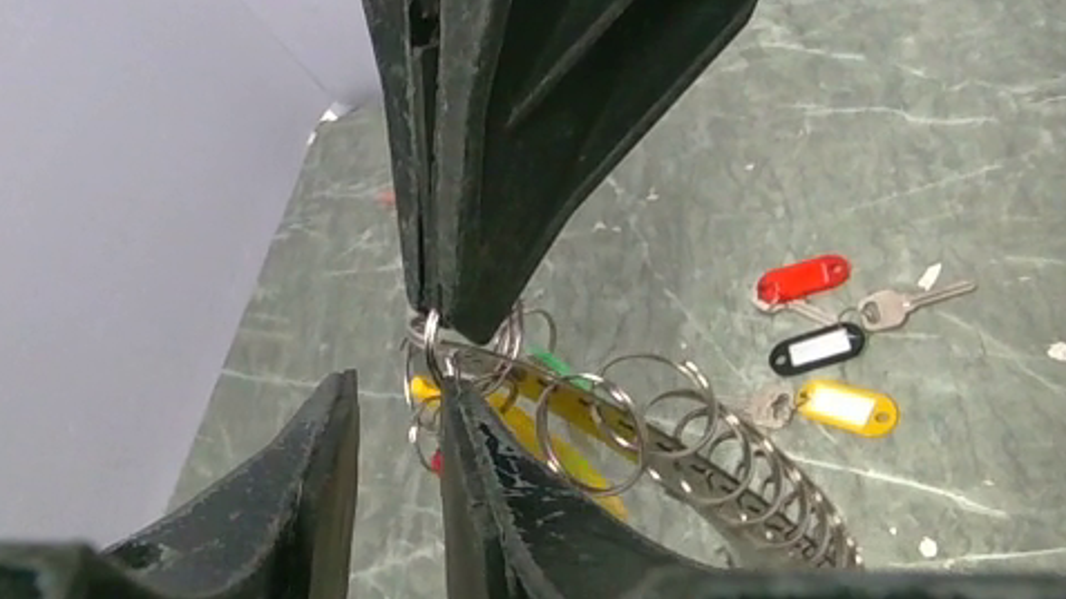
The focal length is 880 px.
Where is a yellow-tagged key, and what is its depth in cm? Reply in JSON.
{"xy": [843, 405], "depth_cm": 42.8}
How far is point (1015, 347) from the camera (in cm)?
39.7
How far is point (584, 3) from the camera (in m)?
0.14
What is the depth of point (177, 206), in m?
0.83
